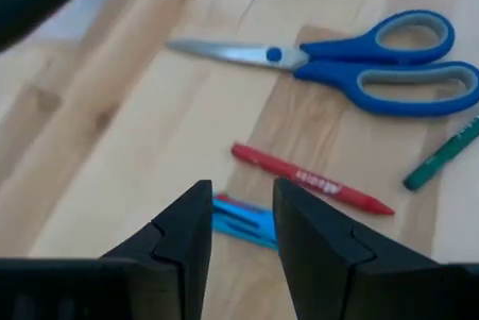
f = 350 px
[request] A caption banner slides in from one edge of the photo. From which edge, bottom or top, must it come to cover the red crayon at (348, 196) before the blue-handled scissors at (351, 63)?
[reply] Bottom
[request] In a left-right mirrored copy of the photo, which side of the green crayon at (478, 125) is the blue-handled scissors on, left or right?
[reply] Right
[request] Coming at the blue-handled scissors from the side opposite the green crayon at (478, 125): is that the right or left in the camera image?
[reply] Left
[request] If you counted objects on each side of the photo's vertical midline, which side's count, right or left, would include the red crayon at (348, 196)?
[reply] Right
